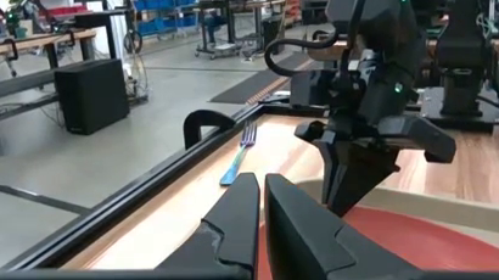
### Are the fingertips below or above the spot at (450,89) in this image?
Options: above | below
below

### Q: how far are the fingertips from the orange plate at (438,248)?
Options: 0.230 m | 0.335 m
0.335 m

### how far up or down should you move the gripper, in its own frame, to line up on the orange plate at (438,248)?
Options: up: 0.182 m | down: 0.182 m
down: 0.182 m

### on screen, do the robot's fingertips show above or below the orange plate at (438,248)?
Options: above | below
above

